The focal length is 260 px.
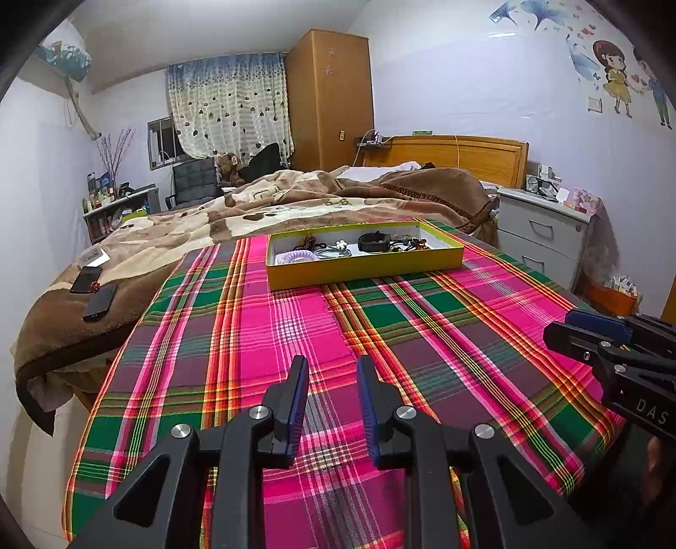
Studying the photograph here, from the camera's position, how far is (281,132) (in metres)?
2.331

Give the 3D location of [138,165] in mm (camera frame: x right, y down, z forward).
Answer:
(-2014, -1326, 1834)

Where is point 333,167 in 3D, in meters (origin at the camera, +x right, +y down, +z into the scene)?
(-0.018, -1.092, 2.030)

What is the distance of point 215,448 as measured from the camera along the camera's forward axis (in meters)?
0.061

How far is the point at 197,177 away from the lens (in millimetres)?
2112

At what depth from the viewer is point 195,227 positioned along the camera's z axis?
83.7cm

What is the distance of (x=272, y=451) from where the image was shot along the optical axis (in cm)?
6.2

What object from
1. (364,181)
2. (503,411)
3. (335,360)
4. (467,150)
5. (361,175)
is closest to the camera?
(503,411)

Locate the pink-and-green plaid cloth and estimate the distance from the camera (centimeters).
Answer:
(296, 321), 26.1 centimeters

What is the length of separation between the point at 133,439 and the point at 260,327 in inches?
6.52

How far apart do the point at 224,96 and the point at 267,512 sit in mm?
3034

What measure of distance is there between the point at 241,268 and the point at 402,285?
246 mm

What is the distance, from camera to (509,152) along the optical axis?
0.980 meters

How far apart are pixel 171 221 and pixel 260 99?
1.953m

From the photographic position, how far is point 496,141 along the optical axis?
103.0 cm

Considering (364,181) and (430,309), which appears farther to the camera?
(364,181)

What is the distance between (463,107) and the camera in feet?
3.839

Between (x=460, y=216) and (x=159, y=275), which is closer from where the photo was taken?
(x=159, y=275)
